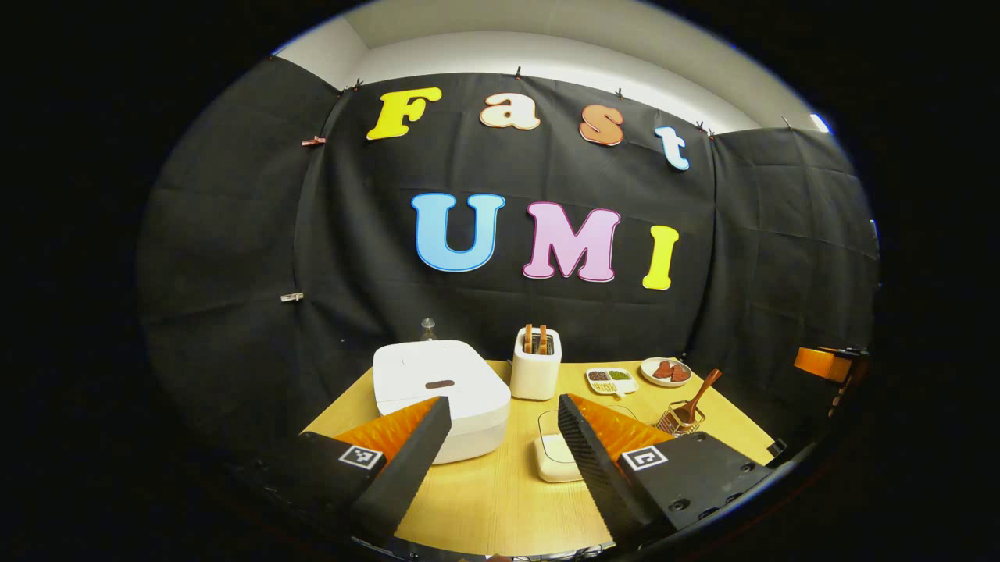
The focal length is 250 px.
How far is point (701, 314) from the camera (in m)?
0.816
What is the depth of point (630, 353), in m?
0.902
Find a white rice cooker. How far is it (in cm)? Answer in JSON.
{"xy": [437, 390], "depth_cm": 38.0}
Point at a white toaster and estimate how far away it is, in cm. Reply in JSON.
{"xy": [536, 367], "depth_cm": 58.8}
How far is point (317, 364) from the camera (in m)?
0.809
